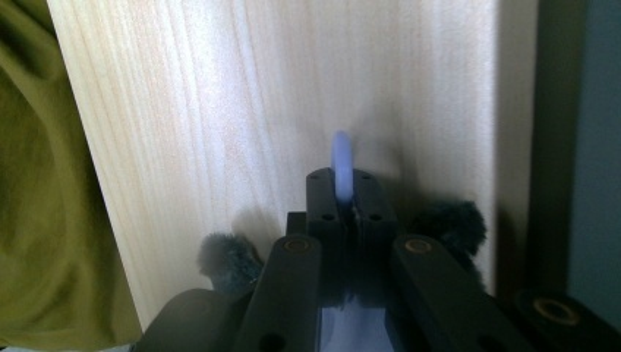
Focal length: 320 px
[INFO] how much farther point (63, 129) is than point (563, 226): 9.9 centimeters
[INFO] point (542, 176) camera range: 9.0 centimeters
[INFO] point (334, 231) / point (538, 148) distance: 6.4 centimeters
